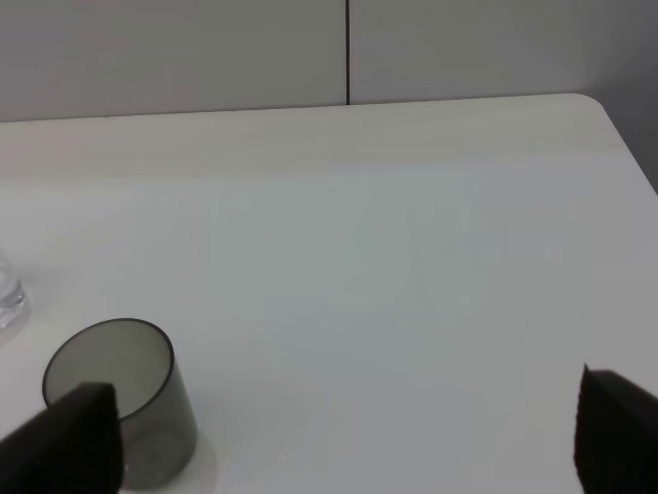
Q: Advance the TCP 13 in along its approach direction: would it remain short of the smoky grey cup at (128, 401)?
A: nope
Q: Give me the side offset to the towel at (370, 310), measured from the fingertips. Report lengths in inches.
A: no towel in this image
